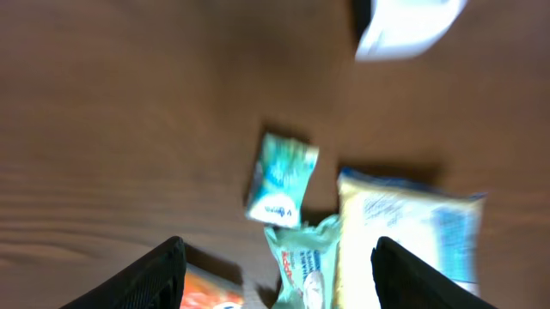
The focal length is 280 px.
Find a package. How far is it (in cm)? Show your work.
Position in the image: (285, 166)
Edges: (254, 174), (305, 187)
Span in pixels = √((305 - 254)² + (187 - 174)²) = 53 px
True span ≈ 4.7 cm
Depth = focal length × true span / span in pixels = 280 × 4.7 / 53 = 24.8 cm
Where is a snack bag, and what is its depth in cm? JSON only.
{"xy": [392, 207], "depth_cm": 25.2}
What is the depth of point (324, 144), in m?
0.288
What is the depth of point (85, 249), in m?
0.247
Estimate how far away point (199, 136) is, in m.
0.267
